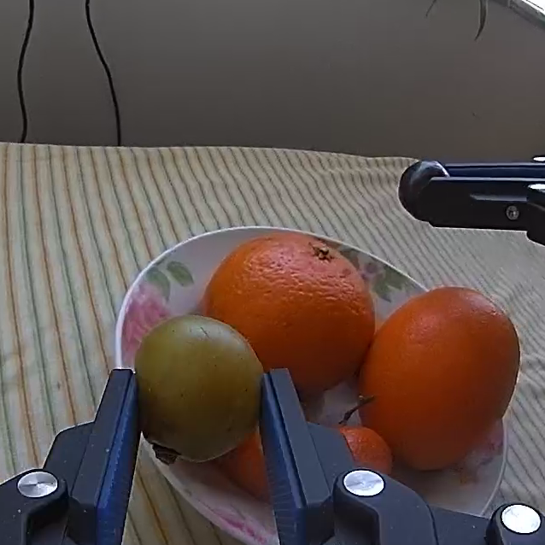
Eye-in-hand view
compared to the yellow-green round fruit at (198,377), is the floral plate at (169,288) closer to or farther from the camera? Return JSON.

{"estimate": "farther"}

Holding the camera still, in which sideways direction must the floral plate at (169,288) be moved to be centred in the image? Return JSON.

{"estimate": "right"}

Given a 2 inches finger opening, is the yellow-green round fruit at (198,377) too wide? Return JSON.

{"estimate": false}

